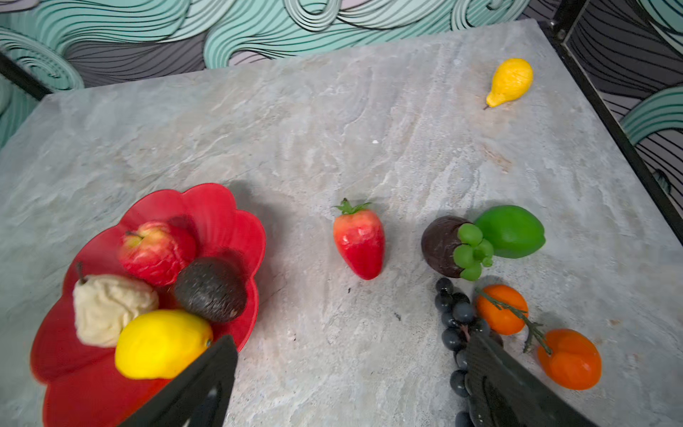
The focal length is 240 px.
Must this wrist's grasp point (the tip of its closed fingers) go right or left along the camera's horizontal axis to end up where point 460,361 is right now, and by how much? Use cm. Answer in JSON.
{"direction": "right", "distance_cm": 9.5}

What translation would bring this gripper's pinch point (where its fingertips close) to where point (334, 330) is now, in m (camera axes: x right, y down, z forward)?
(-0.017, 0.072, 0.167)

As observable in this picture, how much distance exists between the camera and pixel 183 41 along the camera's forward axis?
0.520 m

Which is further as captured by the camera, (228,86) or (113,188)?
(228,86)

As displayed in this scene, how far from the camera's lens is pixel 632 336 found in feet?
0.729

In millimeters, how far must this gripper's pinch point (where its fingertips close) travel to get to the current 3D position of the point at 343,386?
183

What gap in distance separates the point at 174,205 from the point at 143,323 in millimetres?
146

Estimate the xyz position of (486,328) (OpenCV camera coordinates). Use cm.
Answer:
(12.1, 9.9, 21.4)

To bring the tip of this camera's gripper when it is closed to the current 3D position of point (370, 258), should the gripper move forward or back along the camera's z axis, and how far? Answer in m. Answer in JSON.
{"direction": "forward", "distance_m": 0.167}

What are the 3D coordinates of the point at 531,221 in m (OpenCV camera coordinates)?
(0.180, 0.011, 0.240)

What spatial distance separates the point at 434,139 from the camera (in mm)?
360

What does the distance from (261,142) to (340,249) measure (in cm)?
25.1

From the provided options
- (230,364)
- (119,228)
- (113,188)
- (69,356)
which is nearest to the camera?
(230,364)

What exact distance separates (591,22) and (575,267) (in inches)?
17.38

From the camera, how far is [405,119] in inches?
15.26

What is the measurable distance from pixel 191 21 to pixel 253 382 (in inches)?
24.61

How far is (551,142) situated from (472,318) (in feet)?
0.879

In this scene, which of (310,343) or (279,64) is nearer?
(310,343)

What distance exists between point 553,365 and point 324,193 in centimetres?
29.0

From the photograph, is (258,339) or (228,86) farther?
(228,86)

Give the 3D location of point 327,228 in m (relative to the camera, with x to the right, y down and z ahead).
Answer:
(-0.032, 0.023, 0.318)

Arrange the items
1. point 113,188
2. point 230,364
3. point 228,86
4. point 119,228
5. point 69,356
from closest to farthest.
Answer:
point 230,364, point 69,356, point 119,228, point 113,188, point 228,86

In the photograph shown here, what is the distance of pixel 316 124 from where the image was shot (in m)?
0.411

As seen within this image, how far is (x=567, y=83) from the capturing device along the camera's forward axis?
37.1cm

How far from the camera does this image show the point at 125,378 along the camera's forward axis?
25.2cm

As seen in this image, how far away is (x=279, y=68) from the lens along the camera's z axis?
0.502 m

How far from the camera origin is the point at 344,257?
0.875ft
